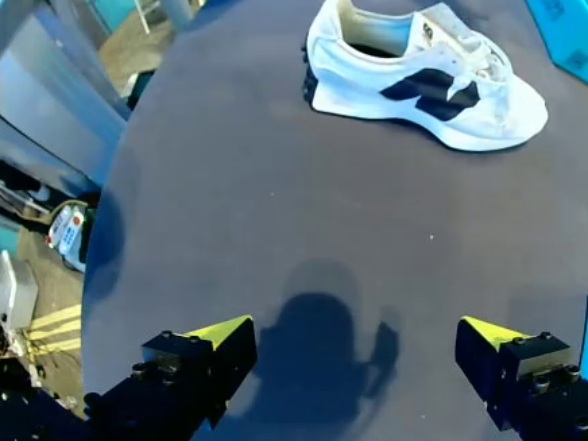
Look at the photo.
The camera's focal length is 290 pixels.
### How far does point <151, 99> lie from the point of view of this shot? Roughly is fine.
13 in

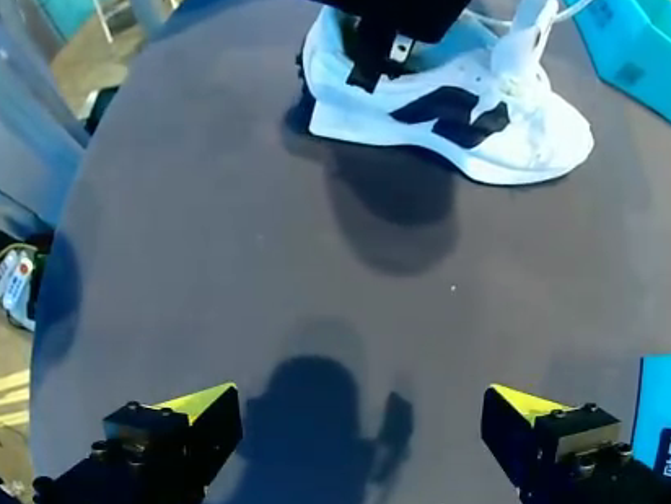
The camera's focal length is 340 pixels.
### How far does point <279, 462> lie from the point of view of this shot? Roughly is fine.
9 in

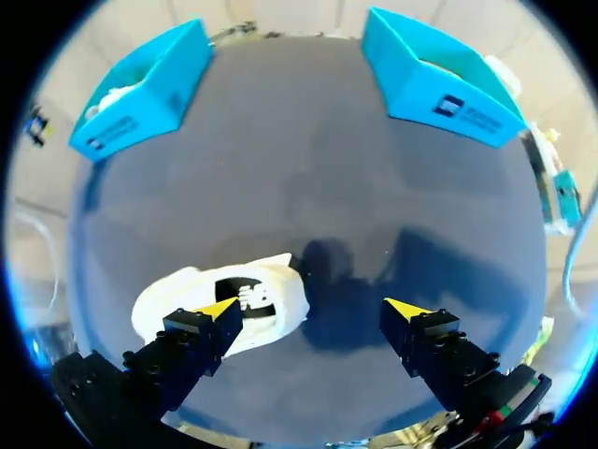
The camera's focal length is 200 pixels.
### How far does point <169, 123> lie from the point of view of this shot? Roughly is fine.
10 in

